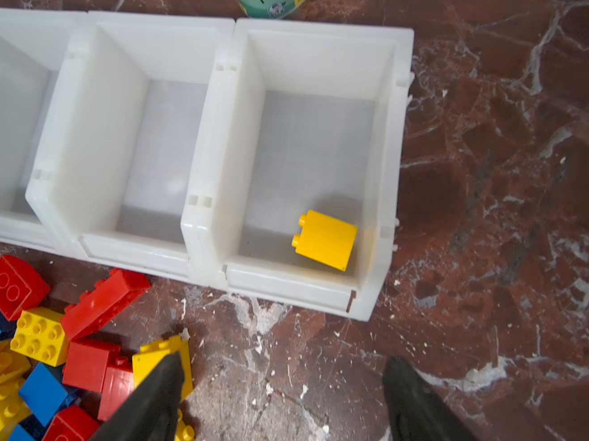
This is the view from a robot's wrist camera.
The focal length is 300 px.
1. Someone named the side of the yellow lego at pixel (324, 243) that the small yellow brick at pixel (40, 340) is on and got it right. Which side did they name, right or left?
left
2. Would pushing the small yellow brick at pixel (40, 340) away from the yellow lego at pixel (324, 243) send it rightward in this image?
no
